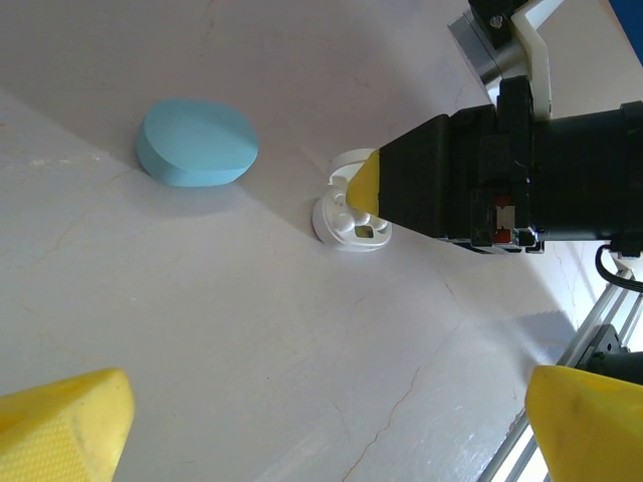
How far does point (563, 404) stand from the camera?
0.080 meters

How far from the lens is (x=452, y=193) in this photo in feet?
0.600

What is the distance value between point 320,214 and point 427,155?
7.7cm

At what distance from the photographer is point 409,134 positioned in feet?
0.629

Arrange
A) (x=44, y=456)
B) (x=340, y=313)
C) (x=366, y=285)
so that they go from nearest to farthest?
(x=44, y=456) < (x=340, y=313) < (x=366, y=285)

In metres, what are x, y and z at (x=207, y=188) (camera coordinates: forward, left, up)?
(0.214, 0.062, 0.028)

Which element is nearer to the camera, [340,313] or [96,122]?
[96,122]

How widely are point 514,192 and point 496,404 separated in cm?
22.3

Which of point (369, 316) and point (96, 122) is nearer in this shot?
point (96, 122)

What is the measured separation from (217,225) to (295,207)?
56 millimetres

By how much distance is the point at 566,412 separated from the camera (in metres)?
0.079

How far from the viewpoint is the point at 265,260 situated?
22.1 cm

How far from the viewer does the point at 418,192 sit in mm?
187

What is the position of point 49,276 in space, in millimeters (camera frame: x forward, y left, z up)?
(157, 109, -15)

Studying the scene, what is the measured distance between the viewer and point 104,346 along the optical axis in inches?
6.33

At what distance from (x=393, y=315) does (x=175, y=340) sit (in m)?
0.146

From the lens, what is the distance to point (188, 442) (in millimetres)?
168
